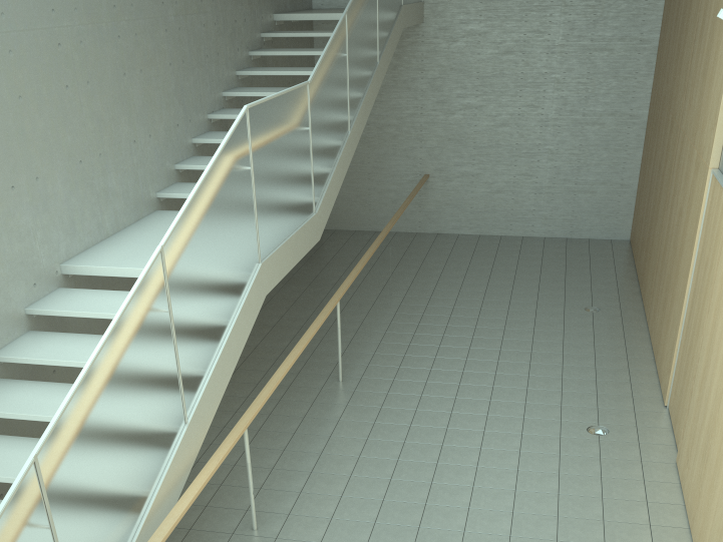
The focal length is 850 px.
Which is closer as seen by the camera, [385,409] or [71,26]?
[71,26]

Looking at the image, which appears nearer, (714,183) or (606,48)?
(714,183)

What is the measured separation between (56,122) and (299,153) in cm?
179

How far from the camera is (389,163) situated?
13.7 metres

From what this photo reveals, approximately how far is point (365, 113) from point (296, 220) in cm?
270

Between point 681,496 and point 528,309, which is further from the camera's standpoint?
point 528,309

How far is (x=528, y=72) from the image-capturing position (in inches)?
509

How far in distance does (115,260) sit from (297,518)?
2368 mm

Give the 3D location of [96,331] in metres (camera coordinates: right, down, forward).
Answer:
(-2.15, 0.48, 7.08)

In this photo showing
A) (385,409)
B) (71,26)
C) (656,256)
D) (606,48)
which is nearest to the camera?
(71,26)

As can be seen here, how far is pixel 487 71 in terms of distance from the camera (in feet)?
42.8

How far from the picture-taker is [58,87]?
6.70 metres

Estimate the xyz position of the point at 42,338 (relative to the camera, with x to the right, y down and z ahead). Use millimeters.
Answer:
(-2199, 457, 5995)

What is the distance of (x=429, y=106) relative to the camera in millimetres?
13339

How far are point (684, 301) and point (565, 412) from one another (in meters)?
1.35

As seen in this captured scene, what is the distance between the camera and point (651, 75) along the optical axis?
41.4ft

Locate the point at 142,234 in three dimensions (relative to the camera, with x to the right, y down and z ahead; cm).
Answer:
(-180, -27, 739)

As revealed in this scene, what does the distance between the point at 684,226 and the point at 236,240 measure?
4281mm

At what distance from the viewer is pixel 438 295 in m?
10.9

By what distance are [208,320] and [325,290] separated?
19.3ft

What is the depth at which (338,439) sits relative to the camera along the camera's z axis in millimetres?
7187

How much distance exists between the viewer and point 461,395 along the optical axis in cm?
801

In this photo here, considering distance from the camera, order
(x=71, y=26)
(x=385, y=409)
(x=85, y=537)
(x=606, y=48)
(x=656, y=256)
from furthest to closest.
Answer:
(x=606, y=48)
(x=656, y=256)
(x=385, y=409)
(x=71, y=26)
(x=85, y=537)
